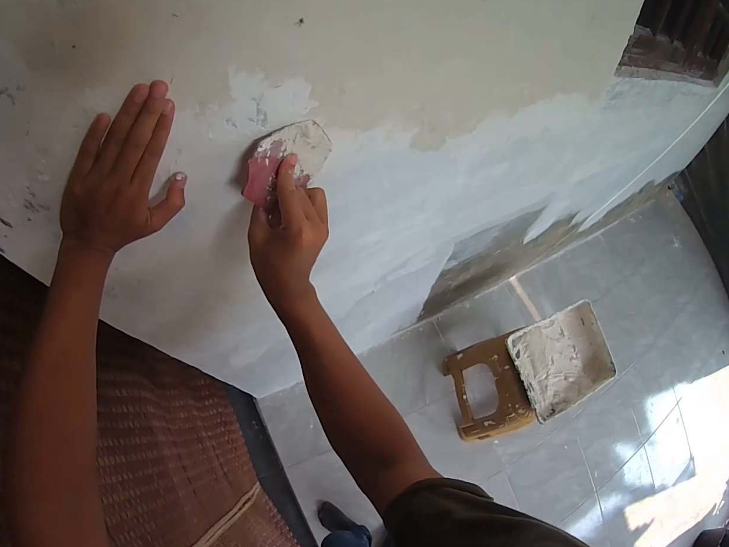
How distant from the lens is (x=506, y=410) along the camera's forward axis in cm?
98.4

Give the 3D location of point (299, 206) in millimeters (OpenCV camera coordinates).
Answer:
(-62, -66, 345)

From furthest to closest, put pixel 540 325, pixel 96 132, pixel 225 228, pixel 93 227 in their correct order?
pixel 540 325 → pixel 225 228 → pixel 93 227 → pixel 96 132

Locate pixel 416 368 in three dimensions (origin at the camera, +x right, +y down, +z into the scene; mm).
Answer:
(220, 378, 1429)

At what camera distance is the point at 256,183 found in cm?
33.5

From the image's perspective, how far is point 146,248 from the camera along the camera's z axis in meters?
0.36

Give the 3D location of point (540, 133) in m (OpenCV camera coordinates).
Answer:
(0.314, -0.248, 0.548)

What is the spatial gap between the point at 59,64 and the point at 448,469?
1.52 meters

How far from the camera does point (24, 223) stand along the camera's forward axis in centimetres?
22.3

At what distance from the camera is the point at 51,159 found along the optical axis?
19.9cm

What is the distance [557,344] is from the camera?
1.01 meters

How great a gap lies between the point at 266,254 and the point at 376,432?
0.702ft

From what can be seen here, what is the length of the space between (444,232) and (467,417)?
784 mm

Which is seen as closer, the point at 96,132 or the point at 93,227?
the point at 96,132

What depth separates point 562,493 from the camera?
120.0cm

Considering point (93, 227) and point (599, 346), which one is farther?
point (599, 346)

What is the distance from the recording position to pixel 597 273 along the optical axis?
1.72 m

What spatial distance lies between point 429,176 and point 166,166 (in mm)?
374

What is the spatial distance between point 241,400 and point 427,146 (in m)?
1.27

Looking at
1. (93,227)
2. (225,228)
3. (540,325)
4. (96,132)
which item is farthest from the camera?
(540,325)

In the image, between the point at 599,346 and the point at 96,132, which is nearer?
the point at 96,132

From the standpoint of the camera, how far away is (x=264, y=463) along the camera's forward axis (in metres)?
1.21

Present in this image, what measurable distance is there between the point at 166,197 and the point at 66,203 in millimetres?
97
